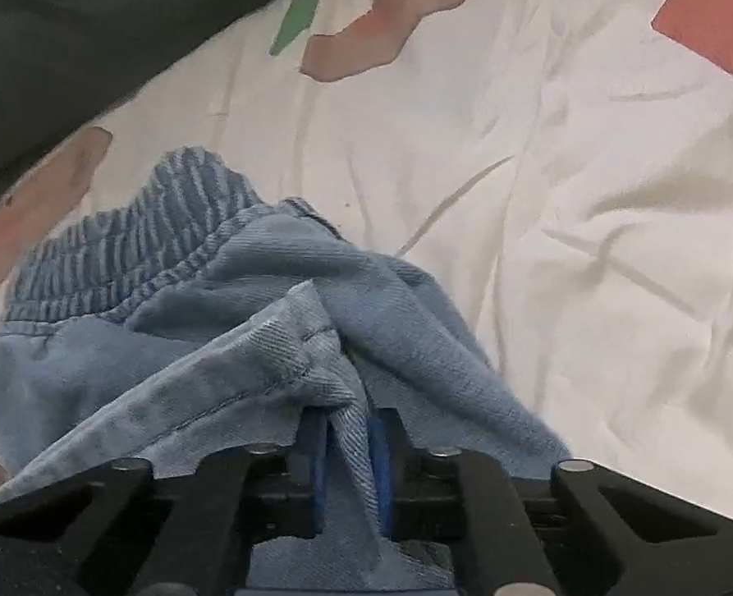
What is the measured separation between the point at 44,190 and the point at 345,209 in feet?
0.85

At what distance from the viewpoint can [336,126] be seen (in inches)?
12.08

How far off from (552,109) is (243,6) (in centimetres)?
25.2

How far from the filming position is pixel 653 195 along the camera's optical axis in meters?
0.21

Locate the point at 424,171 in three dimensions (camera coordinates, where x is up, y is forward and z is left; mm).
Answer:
(57, 269, -26)

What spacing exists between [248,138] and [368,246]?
113mm

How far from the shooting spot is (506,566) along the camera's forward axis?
63mm

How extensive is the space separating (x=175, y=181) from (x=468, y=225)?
11.9 cm

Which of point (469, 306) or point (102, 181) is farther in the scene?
point (102, 181)

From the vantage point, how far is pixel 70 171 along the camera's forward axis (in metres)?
0.40

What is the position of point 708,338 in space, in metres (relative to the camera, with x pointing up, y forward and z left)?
(-0.015, 0.190, -0.121)

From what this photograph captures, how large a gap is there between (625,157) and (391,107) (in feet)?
0.41

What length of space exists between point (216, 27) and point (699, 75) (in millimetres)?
323

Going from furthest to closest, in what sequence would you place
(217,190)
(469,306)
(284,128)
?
1. (284,128)
2. (469,306)
3. (217,190)

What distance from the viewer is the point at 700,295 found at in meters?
0.20

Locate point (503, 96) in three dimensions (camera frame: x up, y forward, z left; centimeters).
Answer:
(9.0, 25.9, -6.2)

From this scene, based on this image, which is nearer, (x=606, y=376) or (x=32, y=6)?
(x=606, y=376)

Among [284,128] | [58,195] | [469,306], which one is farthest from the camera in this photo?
[58,195]

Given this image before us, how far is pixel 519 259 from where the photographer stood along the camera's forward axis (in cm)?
23.0

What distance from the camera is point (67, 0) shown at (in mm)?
353

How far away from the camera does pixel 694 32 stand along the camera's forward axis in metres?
0.21

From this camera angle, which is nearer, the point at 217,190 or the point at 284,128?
the point at 217,190

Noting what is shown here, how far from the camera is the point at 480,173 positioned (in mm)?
251
